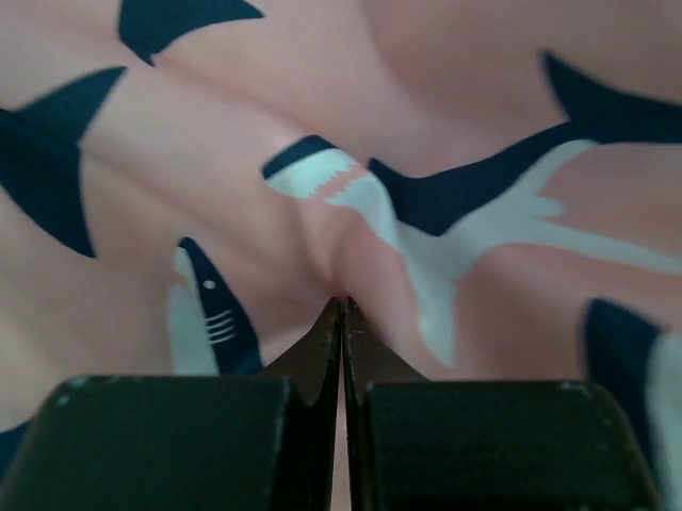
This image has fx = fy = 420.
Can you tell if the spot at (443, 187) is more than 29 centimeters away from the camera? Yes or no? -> No
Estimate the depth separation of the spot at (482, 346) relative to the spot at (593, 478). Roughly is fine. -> 12 centimeters
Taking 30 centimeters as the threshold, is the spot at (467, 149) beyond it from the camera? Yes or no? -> No
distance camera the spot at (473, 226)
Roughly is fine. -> 15 centimeters
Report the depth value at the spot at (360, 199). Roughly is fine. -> 13 centimeters
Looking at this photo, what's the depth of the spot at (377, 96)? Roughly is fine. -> 14 centimeters
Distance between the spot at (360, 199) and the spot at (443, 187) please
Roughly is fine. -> 3 centimeters
